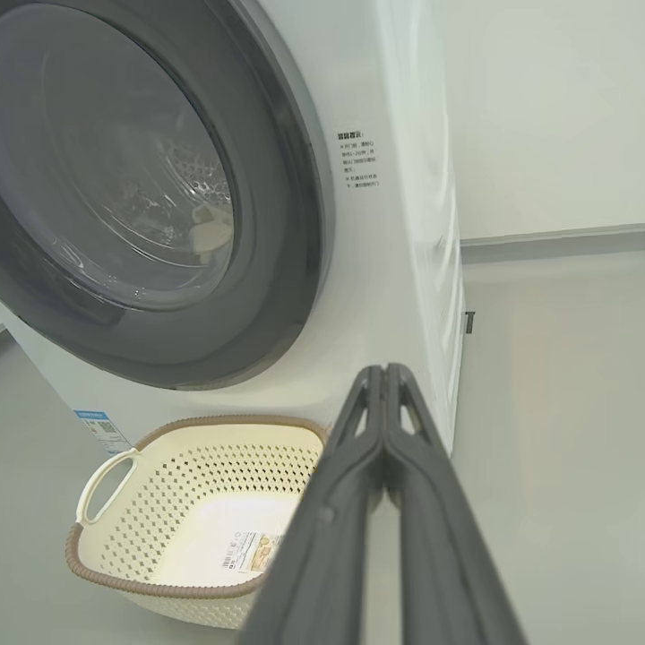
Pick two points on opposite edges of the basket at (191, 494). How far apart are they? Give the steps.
Actual size ≈ 23.1 cm
Opposite edges: (140, 606), (227, 417)
Size in the image = √((227 - 140)² + (606 - 417)²) = 208 px
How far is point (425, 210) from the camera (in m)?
0.446
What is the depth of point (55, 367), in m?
0.624
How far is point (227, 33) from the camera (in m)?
0.292
